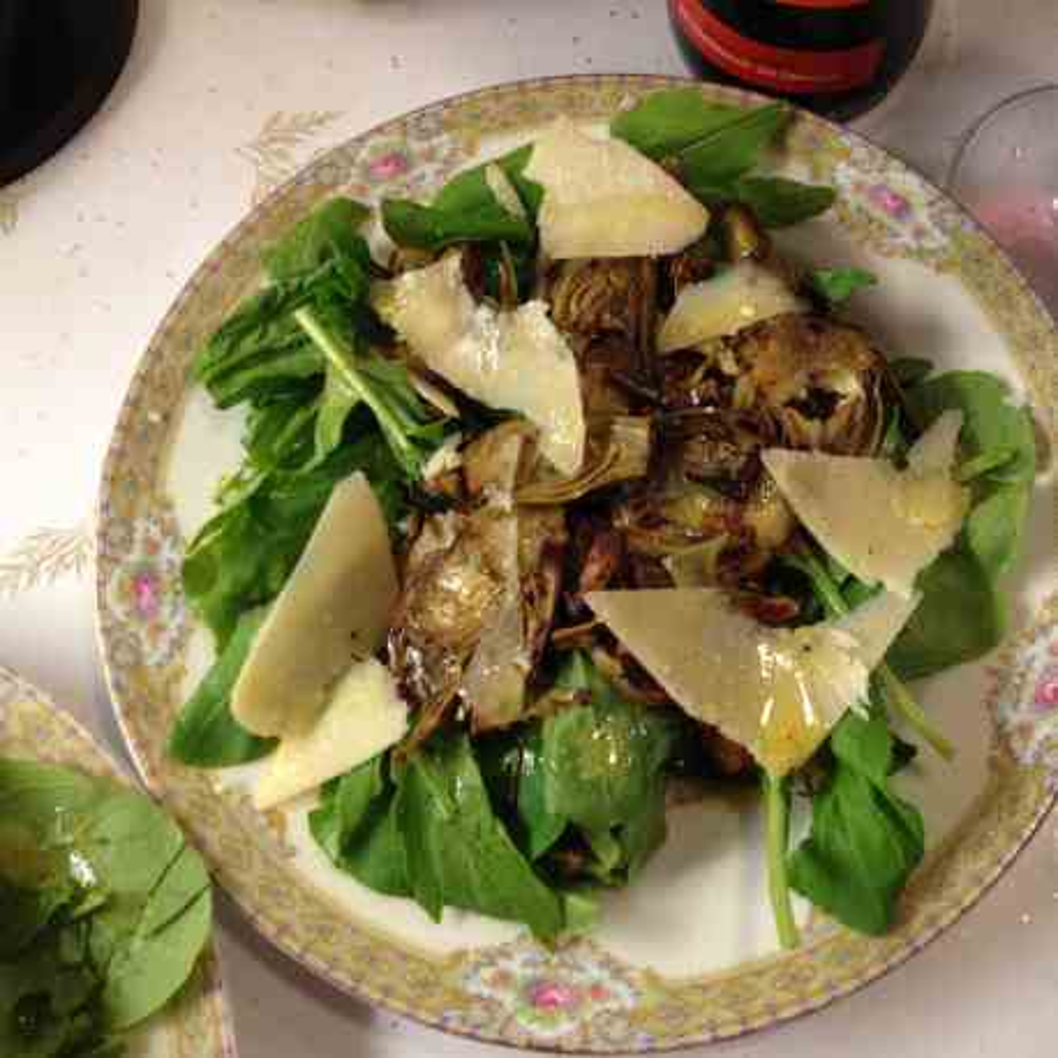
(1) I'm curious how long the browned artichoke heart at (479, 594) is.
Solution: 8.9 cm
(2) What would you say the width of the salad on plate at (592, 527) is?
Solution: 22.9 cm
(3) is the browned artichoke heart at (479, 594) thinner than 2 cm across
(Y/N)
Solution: N
